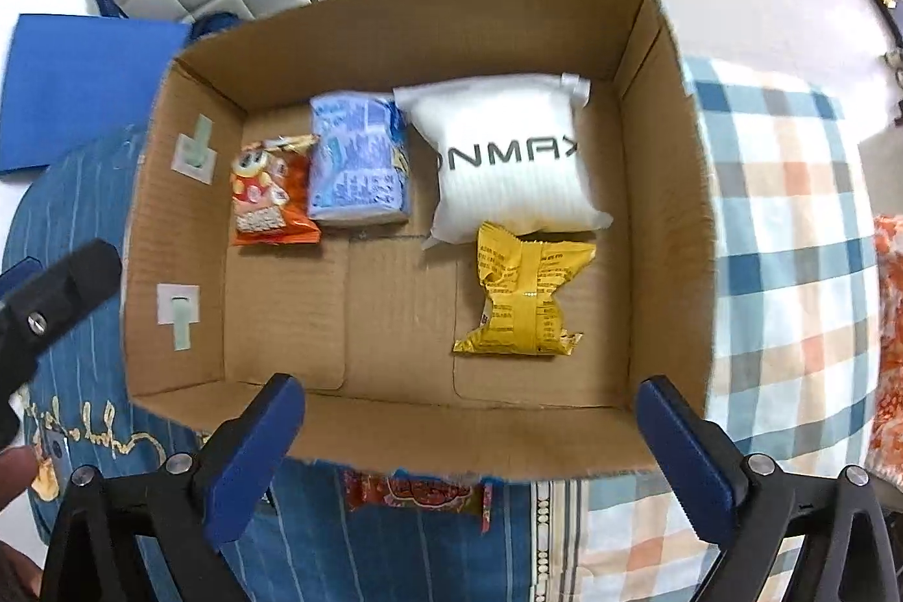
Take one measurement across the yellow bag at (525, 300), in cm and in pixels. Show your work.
Real span ≈ 7.3 cm
Endpoints: (515, 353), (538, 242)
Apparent span = sqrt((538 - 515)^2 + (353 - 242)^2) = 113 px
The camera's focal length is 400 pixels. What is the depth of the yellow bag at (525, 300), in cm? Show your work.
Depth = focal length * real span / apparent span = 400 * 7.3 / 113 = 25.8 cm
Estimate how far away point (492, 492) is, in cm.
26.2
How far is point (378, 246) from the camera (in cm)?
29.0
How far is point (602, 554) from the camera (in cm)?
24.7
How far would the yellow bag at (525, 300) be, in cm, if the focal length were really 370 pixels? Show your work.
Depth = focal length * real span / apparent span = 370 * 7.3 / 113 = 23.9 cm
